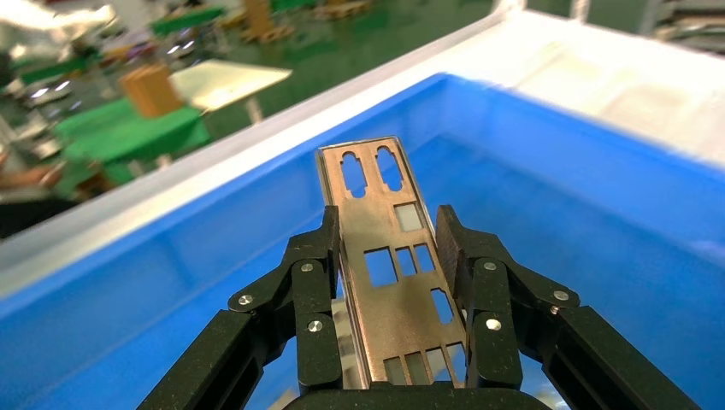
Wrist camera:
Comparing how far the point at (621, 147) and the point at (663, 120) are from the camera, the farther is the point at (663, 120).
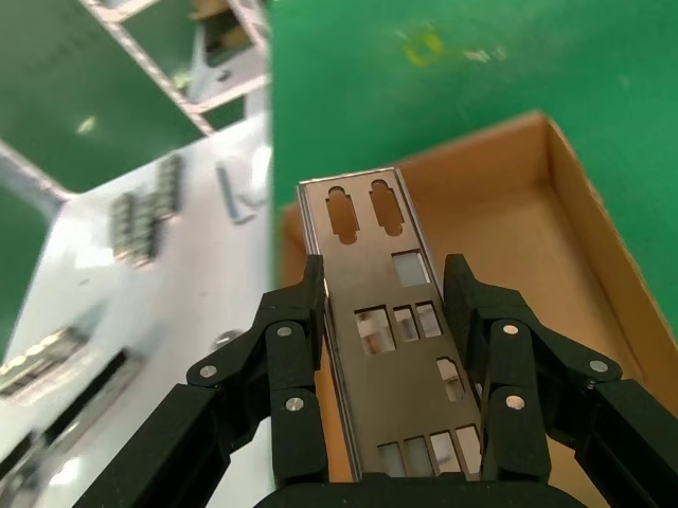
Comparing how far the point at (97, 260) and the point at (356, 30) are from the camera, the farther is the point at (97, 260).
